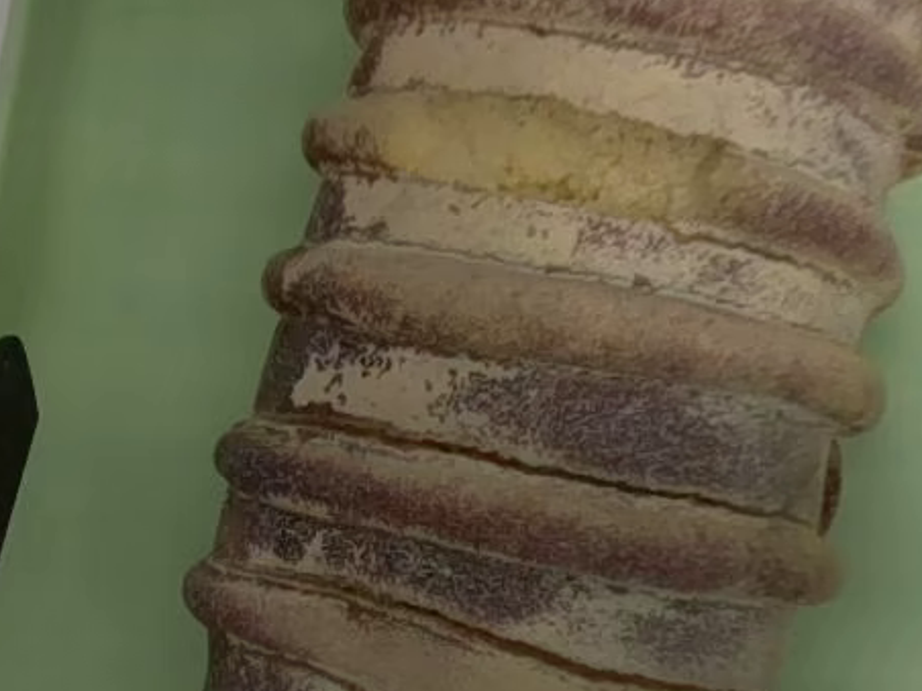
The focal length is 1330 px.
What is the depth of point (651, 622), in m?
0.13
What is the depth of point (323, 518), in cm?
13.6
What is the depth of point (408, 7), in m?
0.14
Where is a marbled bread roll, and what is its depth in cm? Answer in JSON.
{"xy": [510, 573], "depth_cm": 12.9}
